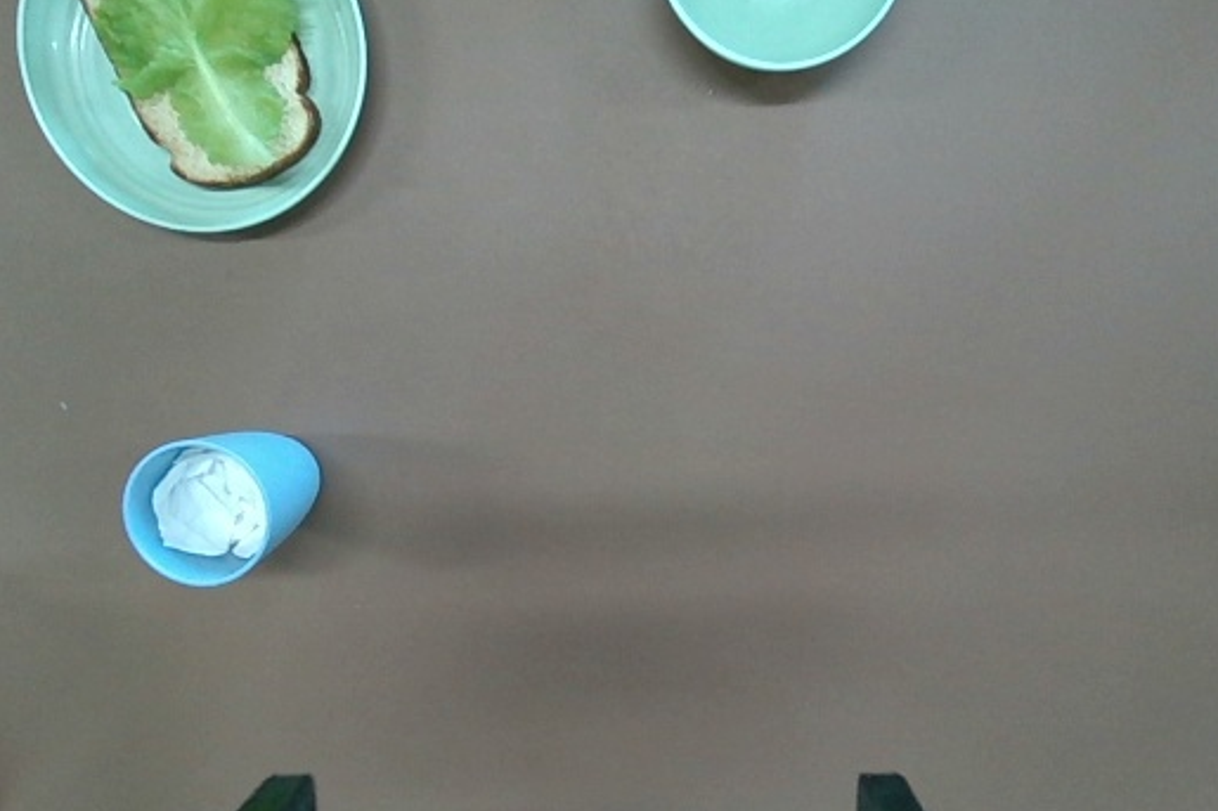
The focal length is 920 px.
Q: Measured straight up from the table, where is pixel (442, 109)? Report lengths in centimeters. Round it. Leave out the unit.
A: 0
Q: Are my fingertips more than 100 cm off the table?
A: No
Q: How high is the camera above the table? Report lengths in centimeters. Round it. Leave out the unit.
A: 56
